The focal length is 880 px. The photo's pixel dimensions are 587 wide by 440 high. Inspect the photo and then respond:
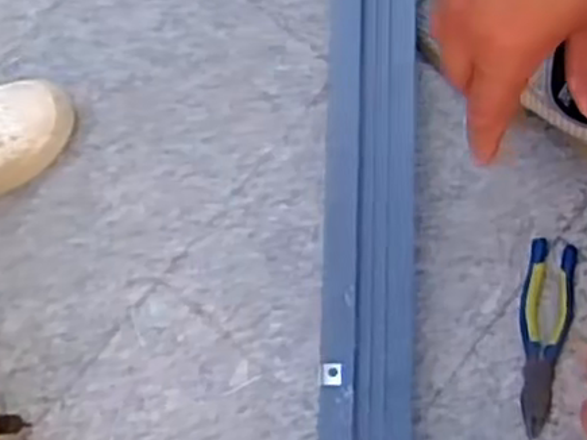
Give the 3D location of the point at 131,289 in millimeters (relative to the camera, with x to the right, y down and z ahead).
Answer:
(-165, 71, 954)

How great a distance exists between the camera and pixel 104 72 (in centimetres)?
100.1

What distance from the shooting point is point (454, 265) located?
903 millimetres

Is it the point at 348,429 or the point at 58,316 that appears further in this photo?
the point at 58,316

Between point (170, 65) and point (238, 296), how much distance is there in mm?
267

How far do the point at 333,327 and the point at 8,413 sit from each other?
0.343 meters

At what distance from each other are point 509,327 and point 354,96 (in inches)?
11.31

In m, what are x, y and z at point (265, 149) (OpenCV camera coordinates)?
(-0.029, -0.076, 0.954)

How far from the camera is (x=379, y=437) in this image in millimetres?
834

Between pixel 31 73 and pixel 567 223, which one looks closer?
pixel 567 223

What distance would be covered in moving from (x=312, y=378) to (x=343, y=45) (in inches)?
13.82

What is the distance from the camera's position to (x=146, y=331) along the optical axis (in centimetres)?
94.2

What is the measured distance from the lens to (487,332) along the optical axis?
2.908 ft

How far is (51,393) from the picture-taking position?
0.949m

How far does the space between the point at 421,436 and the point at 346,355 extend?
0.410 feet

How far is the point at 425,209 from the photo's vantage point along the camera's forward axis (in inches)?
35.97

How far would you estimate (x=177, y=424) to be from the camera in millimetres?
921

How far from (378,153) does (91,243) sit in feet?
1.044

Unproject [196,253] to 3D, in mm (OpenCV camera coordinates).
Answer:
(-99, 34, 948)

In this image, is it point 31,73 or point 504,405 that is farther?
point 31,73

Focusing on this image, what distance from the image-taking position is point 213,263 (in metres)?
0.944
